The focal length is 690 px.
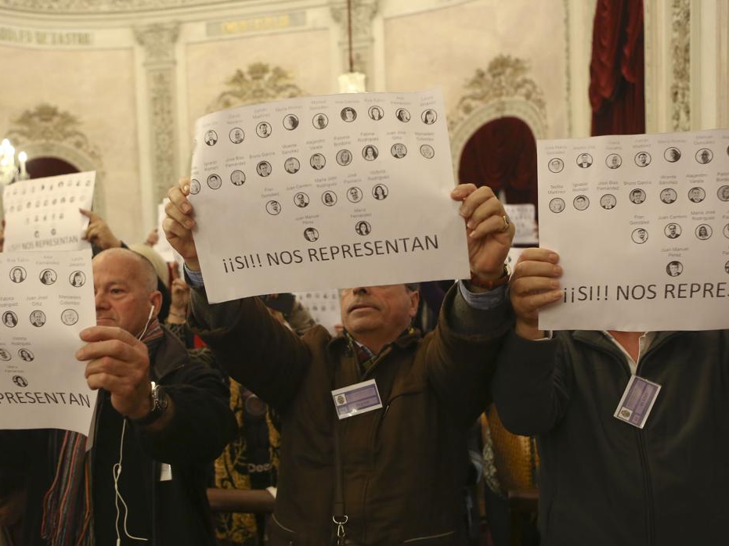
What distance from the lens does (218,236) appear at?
5.12 ft

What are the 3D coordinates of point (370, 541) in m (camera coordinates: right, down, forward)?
(0.02, 0.73, 1.89)

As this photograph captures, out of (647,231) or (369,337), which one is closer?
(647,231)

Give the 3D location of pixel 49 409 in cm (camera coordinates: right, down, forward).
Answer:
(-70, 30, 150)

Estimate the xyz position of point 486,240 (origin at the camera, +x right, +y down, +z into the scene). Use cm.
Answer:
(27, -7, 155)

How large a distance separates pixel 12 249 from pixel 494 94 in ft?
25.1

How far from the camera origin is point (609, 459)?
5.81 ft

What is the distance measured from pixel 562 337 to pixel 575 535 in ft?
1.67

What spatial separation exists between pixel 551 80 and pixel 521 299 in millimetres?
8106

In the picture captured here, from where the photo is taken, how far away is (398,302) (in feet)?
7.39

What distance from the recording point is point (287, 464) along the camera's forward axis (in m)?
2.02

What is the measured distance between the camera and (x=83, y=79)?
439 inches

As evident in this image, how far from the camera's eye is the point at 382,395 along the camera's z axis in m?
2.05

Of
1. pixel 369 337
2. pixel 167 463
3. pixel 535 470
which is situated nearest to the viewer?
pixel 167 463

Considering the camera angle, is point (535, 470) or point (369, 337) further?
point (535, 470)

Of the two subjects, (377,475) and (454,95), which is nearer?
(377,475)

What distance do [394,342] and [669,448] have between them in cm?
78

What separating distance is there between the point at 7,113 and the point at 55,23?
1.71m

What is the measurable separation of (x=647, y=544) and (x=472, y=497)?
98cm

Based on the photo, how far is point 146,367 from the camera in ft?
5.01

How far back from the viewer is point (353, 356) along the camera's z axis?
215 cm

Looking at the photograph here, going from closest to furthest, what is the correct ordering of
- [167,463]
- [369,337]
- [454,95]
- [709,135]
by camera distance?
[709,135]
[167,463]
[369,337]
[454,95]

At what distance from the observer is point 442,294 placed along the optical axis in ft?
9.13
